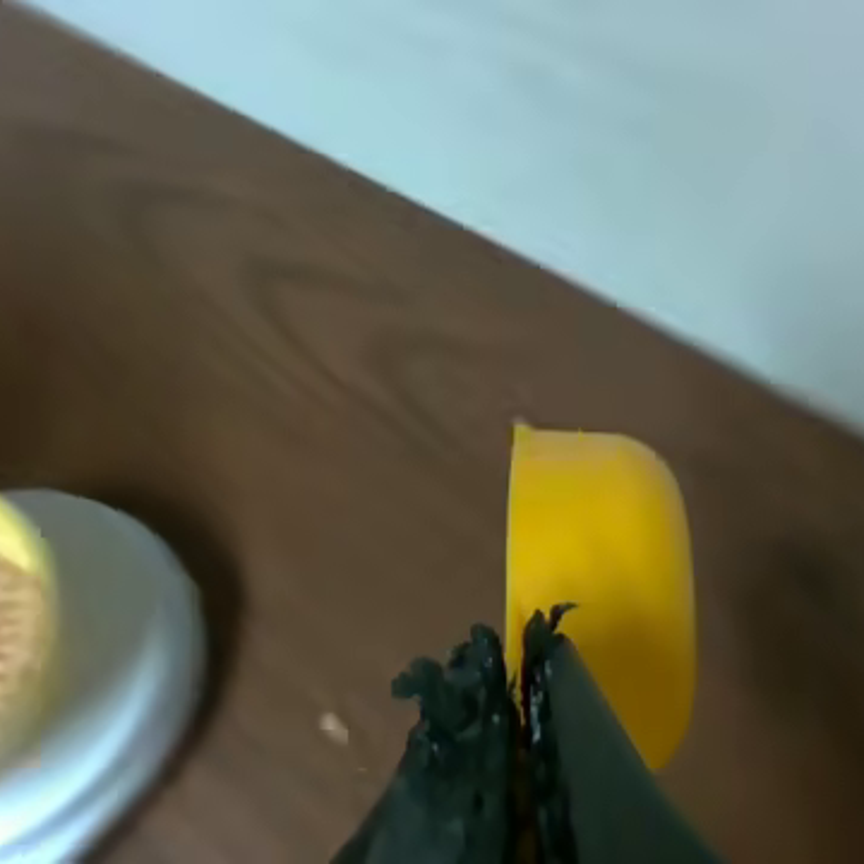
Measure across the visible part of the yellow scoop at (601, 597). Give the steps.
Real size ≈ 2.9 cm
Opposite edges: (507, 597), (692, 597)
Apparent size = 692 - 507 = 185 px
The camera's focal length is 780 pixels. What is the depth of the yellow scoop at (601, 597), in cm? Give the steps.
Distance from the camera = focal length * real size / apparent size = 780 * 2.9 / 185 = 12.2 cm
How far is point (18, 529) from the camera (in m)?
0.275
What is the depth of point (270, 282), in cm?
45.8
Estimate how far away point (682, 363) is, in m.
0.439
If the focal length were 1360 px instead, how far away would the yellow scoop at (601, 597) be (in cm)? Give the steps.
Distance from the camera = focal length * real size / apparent size = 1360 * 2.9 / 185 = 21.3 cm
